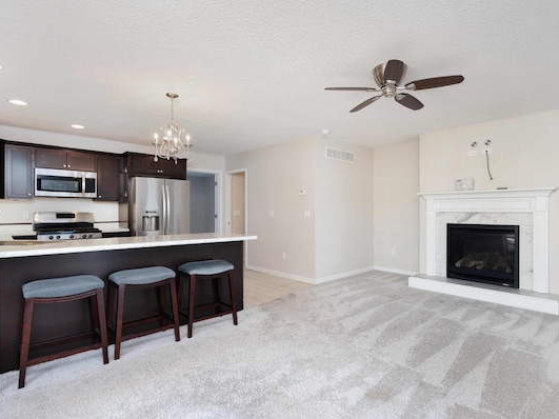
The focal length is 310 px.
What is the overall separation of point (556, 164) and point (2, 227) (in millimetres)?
7485

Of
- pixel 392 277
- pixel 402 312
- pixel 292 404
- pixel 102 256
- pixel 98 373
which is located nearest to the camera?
pixel 292 404

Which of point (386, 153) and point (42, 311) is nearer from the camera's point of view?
point (42, 311)

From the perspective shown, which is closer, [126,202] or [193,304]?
[193,304]

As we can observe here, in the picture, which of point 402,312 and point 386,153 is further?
point 386,153

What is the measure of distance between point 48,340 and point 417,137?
5.32 meters

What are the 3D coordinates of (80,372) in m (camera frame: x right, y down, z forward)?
(-1.48, 1.22, 2.40)

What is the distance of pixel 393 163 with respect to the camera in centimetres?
564

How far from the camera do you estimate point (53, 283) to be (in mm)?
2370

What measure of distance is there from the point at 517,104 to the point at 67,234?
625cm

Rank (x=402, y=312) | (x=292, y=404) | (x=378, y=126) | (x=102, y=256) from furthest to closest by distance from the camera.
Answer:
(x=378, y=126) → (x=402, y=312) → (x=102, y=256) → (x=292, y=404)

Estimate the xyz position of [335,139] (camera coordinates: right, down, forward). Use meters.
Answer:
(0.97, -1.20, 5.17)

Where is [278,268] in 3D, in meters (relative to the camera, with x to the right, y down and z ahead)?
(0.00, 1.08, 5.61)

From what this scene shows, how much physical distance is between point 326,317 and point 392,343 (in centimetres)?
85

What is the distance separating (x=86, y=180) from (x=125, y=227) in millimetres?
969

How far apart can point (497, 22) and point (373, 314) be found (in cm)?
289

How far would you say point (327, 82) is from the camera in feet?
9.58

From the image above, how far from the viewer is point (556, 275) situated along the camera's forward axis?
11.6 ft

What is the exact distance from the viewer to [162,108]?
3.76 metres

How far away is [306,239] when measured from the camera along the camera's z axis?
5.05m

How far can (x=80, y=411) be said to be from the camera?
1.93m

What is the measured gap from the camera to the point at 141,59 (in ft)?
8.36

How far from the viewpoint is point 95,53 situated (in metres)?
2.47
